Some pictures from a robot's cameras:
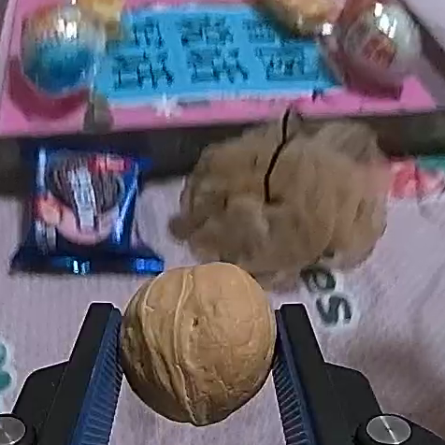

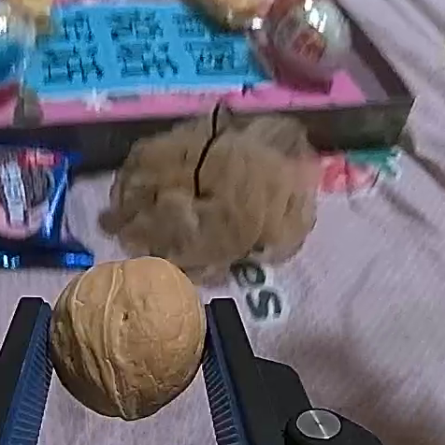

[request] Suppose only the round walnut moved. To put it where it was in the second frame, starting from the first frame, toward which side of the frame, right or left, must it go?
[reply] Left
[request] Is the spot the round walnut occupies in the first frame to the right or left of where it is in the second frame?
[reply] Right
